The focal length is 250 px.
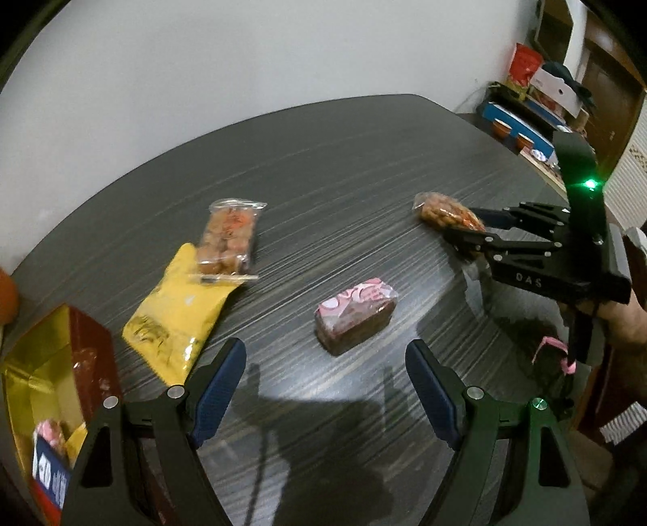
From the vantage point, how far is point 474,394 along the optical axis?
6.7 cm

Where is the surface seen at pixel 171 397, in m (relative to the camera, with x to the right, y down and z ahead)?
(-0.051, 0.041, 0.065)

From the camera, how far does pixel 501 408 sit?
0.061 m

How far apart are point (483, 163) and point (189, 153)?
452 mm

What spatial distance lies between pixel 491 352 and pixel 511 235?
0.160 meters

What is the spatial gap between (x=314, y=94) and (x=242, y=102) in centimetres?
14.0

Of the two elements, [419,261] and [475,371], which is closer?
[475,371]

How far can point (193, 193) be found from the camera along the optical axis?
0.784 feet

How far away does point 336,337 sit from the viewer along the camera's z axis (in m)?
0.136

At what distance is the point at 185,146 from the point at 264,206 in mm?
212

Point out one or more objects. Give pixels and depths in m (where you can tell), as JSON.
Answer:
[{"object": "brown wooden door", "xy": [607, 93]}, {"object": "dark table", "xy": [344, 170], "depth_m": 0.265}, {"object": "pink wrapped cake", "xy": [354, 314], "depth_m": 0.139}, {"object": "yellow packet", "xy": [178, 320], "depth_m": 0.147}, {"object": "red bag", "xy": [526, 67]}]

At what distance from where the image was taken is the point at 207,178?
0.253m

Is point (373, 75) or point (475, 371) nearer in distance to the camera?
point (475, 371)

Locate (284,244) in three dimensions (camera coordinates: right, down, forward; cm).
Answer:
(-3.3, -2.4, 20.5)

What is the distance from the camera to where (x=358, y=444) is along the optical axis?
0.128 metres

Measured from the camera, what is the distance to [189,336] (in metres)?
0.145

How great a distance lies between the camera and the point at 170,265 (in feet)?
0.562

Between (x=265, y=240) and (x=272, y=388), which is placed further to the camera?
(x=265, y=240)
